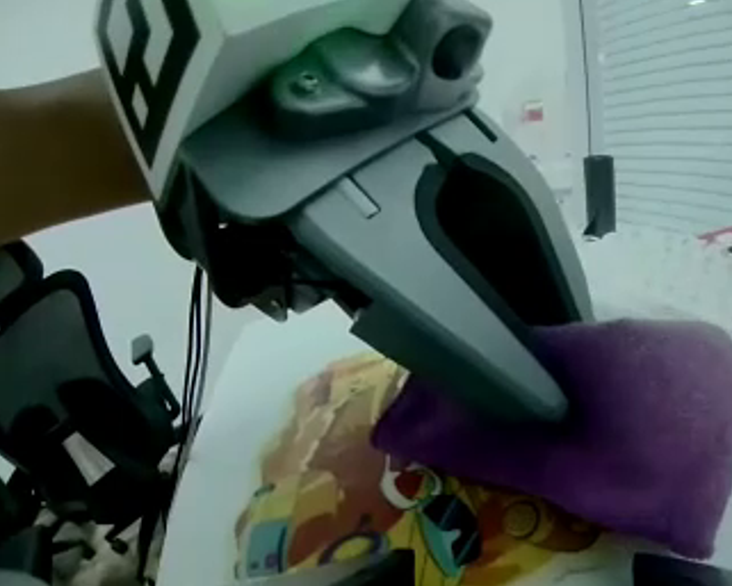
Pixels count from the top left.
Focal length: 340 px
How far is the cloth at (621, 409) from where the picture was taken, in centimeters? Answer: About 7.7 cm.
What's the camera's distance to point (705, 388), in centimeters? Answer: About 6.5 cm.
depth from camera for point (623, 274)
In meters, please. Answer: About 0.208 m.
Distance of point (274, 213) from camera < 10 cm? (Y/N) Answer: Y.
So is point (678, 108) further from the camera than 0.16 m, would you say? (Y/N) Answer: Y.
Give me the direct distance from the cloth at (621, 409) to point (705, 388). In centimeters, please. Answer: About 2.9 cm.
